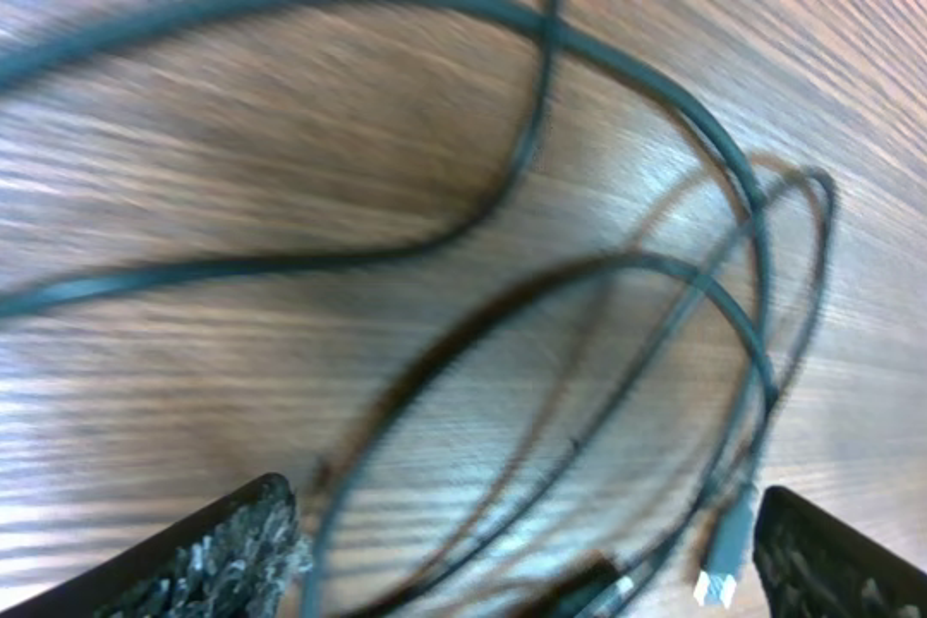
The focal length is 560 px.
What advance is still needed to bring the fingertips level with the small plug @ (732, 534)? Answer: The small plug @ (732, 534): 8.3cm.
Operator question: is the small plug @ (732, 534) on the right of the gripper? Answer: yes
